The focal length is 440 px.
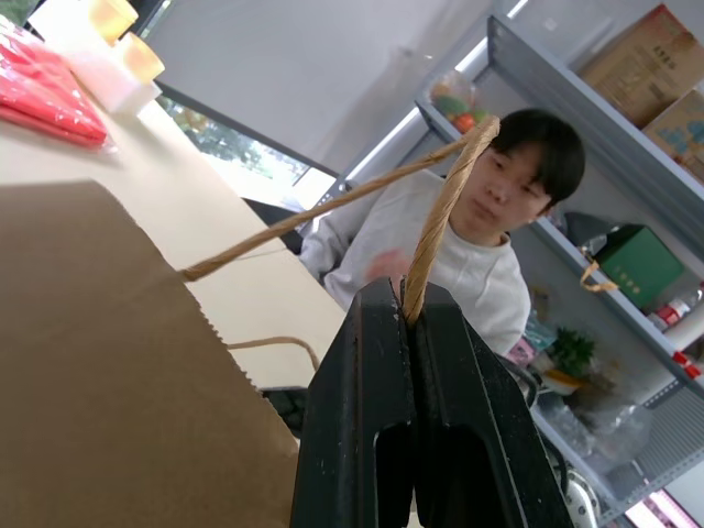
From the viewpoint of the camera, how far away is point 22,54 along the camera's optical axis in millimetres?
443

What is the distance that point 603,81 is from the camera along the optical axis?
1.308m

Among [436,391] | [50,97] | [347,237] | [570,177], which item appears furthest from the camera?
[347,237]

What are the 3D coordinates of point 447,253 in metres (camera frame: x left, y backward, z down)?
(-0.194, -0.883, -0.027)

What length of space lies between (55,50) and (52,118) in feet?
0.590

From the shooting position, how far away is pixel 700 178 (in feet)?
3.934

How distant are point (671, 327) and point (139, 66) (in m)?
1.503

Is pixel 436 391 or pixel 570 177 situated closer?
pixel 436 391

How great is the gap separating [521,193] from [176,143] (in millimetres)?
581

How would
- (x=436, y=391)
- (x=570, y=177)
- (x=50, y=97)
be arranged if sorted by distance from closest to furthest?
(x=436, y=391), (x=50, y=97), (x=570, y=177)

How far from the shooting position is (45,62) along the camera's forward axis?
0.485 metres

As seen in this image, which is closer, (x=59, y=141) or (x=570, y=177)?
(x=59, y=141)

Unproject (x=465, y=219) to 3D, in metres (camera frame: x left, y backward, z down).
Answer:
(-0.221, -0.841, -0.092)

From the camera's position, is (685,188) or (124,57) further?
(685,188)

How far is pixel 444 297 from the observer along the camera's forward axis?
79 millimetres

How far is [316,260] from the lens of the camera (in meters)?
1.014

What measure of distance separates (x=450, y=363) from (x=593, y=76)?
1565mm

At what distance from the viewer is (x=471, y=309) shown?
869mm

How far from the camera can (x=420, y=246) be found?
0.080 metres

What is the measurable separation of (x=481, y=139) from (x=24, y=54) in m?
0.552

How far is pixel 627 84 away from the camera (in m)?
1.290

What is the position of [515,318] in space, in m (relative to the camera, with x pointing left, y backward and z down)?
(-0.333, -0.883, 0.105)

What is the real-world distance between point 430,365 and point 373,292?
0.81 inches
